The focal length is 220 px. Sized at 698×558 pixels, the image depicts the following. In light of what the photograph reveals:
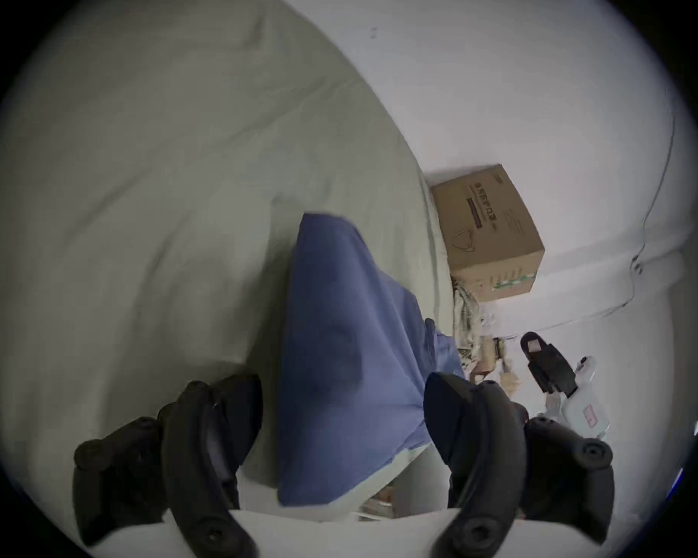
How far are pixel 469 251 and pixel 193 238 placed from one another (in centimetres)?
107.0

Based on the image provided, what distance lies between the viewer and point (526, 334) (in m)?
0.259

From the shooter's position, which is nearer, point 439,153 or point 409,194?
point 409,194

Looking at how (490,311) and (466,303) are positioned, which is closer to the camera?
(466,303)

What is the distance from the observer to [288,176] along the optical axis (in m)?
0.154

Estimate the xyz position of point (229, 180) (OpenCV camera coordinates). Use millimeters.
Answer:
(-71, -60, 109)

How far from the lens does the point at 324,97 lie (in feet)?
0.846

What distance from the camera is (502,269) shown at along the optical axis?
880 millimetres

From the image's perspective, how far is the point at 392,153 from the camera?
533mm

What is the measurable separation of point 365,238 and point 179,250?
0.632ft

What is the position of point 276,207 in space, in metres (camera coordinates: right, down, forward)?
(-0.050, -0.049, 0.138)

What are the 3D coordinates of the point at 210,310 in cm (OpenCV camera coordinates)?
(-6.6, 1.5, 8.9)

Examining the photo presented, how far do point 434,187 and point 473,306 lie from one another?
75.8cm

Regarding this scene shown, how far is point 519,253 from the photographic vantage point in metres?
0.776

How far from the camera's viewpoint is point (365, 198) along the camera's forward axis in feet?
0.888

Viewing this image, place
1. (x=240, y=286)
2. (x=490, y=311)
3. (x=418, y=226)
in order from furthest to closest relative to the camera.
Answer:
(x=490, y=311)
(x=418, y=226)
(x=240, y=286)

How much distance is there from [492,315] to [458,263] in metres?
0.672

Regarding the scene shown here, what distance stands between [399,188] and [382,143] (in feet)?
0.422

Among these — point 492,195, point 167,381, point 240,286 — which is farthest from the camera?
point 492,195

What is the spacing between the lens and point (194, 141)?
90 mm

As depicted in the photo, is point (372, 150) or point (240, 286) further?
point (372, 150)

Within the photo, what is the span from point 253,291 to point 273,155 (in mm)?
108

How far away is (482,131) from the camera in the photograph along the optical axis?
81.3cm
